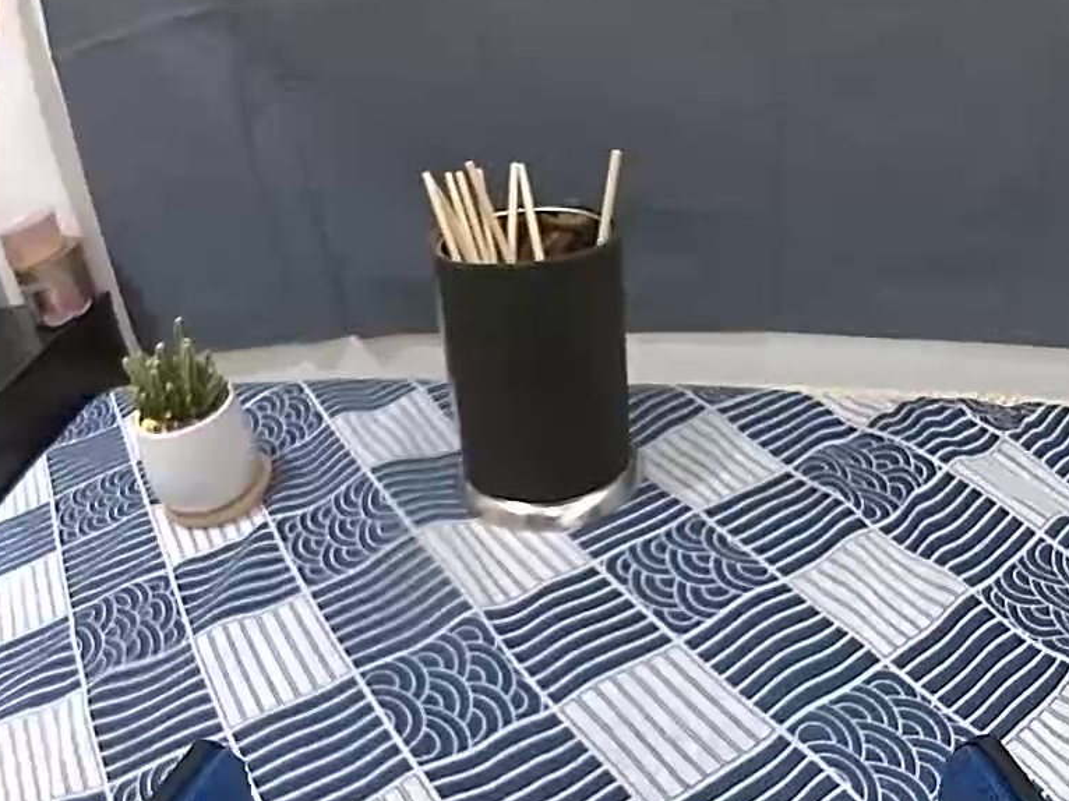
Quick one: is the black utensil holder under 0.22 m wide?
Yes
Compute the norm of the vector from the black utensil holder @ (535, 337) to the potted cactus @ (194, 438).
Approximately 0.225 m
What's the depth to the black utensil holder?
Approximately 0.443 m
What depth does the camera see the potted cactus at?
Approximately 0.491 m
